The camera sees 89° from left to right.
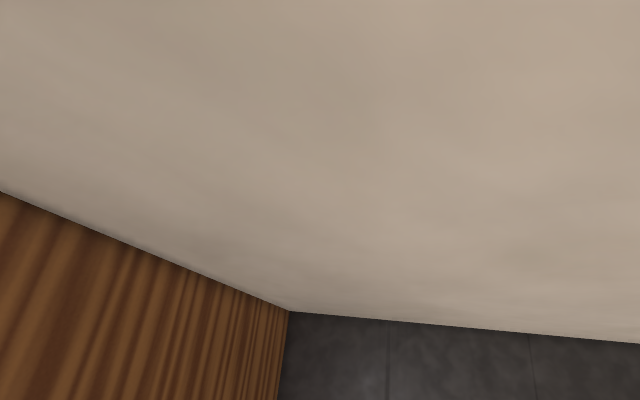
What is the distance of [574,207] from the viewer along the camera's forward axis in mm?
244

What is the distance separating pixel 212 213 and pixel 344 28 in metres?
0.262

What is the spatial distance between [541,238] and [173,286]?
0.588 meters

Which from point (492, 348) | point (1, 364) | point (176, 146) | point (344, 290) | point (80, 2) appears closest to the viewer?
point (80, 2)

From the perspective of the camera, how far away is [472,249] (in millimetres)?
355

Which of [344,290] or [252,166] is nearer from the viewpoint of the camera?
[252,166]

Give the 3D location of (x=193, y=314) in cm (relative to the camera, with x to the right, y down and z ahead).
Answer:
(-26.0, 23.5, 66.7)

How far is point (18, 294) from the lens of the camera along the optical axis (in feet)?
1.230

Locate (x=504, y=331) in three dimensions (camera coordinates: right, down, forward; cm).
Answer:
(55.2, 39.4, 97.3)

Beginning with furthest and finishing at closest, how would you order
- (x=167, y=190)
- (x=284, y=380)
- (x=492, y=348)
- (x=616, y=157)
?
1. (x=284, y=380)
2. (x=492, y=348)
3. (x=167, y=190)
4. (x=616, y=157)

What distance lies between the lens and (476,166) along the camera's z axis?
0.210 metres

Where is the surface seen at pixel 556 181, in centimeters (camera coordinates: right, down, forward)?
(15.7, -1.2, 21.5)

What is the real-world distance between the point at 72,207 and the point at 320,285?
0.429 m

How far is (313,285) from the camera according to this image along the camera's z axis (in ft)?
2.168

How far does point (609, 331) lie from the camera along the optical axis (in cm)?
75.4

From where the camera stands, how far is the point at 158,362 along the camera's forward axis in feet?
1.890

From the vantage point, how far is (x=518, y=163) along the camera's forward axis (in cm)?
20.2

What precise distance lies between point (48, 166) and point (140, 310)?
33.6cm

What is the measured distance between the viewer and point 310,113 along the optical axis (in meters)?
0.182

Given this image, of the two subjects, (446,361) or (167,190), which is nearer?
(167,190)

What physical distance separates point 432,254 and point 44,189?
432mm

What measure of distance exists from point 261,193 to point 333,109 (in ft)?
0.432

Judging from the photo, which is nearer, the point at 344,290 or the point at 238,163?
the point at 238,163
